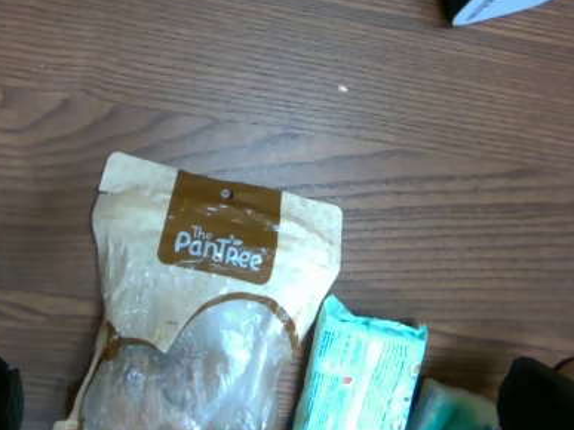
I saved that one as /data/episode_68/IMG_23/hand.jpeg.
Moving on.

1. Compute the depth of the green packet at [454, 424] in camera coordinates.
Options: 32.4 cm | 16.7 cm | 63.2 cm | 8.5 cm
32.4 cm
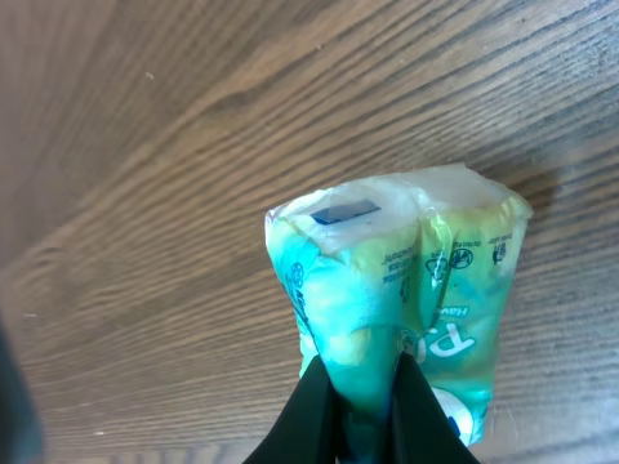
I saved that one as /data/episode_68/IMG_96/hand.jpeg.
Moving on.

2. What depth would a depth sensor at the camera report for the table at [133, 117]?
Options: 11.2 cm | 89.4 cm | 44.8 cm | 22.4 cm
22.4 cm
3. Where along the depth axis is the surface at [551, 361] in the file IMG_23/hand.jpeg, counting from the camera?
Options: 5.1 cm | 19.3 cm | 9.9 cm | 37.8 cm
37.8 cm
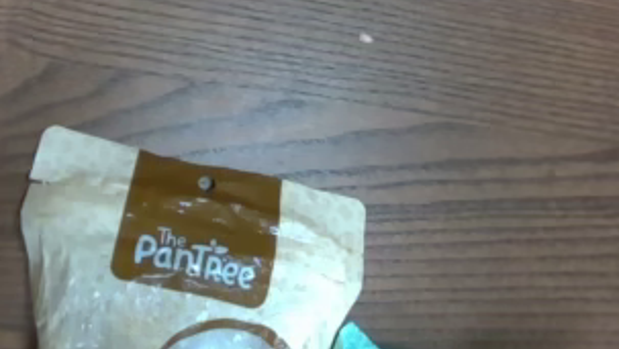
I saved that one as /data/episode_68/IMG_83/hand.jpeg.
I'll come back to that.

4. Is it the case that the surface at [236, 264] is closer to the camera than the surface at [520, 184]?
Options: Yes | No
Yes
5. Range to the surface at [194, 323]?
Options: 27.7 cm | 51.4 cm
27.7 cm
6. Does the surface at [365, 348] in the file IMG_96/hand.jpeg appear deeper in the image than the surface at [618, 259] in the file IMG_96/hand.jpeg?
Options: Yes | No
No
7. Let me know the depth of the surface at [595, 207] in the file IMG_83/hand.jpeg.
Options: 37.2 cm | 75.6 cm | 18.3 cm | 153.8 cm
37.2 cm
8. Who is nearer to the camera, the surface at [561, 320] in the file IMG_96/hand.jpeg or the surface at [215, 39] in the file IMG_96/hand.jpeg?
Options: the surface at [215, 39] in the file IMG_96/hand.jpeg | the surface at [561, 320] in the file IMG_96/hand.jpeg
the surface at [561, 320] in the file IMG_96/hand.jpeg
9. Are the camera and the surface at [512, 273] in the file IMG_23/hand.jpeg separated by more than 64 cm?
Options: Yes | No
No
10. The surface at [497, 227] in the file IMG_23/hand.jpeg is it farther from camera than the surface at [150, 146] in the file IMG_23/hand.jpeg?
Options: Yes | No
Yes
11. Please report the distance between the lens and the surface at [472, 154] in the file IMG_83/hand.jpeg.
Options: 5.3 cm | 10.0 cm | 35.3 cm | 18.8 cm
35.3 cm
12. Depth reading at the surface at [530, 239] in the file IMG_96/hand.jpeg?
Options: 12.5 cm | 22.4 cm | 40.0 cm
12.5 cm
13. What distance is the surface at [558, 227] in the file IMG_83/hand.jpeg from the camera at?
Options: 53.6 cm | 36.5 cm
36.5 cm
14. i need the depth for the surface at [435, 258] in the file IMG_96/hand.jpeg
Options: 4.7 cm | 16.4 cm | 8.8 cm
8.8 cm
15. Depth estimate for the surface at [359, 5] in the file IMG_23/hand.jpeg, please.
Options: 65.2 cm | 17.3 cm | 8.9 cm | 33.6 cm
33.6 cm
